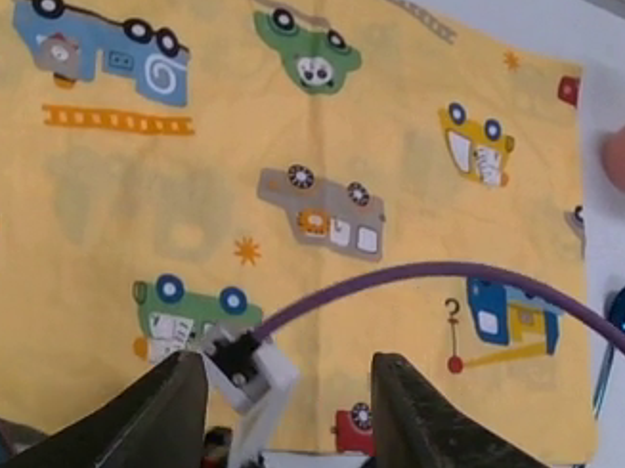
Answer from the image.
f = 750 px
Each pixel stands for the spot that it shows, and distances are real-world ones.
Question: I'm wondering how far pixel (358,346) is from pixel (585,149).
Answer: 33.2cm

Question: Estimate the real-world distance between pixel (209,241) and pixel (280,451).
Answer: 14.0cm

Question: Depth check: is pixel (224,361) in front of pixel (209,241) from the camera's point of view? True or false?
Answer: True

Question: Compute the depth of pixel (106,302) in camera coordinates.
Answer: 43.0cm

Question: distance pixel (224,361) and pixel (211,298)
Answer: 13.5cm

